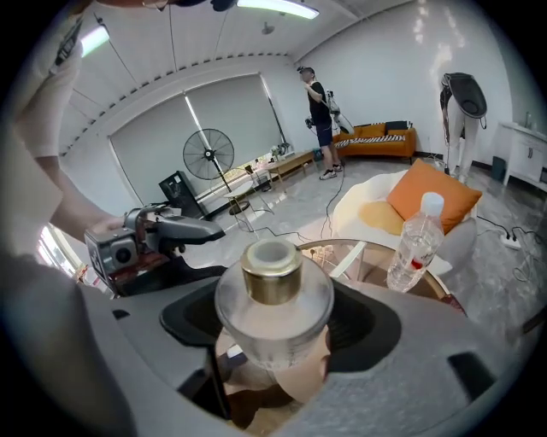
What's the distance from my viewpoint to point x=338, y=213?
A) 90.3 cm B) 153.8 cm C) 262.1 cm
A
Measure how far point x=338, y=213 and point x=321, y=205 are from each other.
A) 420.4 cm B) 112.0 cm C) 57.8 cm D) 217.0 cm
C
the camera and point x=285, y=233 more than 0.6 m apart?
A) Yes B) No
A
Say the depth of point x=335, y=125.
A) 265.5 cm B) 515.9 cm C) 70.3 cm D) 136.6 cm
A
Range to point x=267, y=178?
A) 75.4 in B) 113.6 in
B
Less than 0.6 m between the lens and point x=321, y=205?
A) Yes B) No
B
